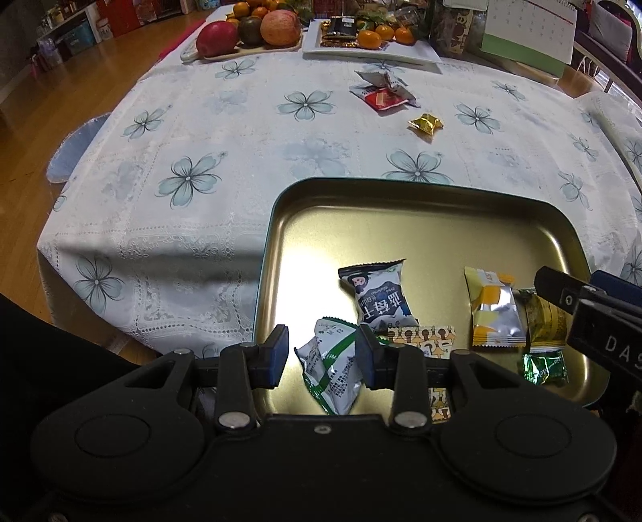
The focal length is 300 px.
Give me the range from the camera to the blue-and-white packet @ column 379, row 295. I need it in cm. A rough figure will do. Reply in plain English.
The depth is 21 cm.
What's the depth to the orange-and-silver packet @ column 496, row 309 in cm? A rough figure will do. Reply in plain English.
21 cm.
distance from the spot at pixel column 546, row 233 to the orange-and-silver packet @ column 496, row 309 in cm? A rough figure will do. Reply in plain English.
Close to 14 cm.
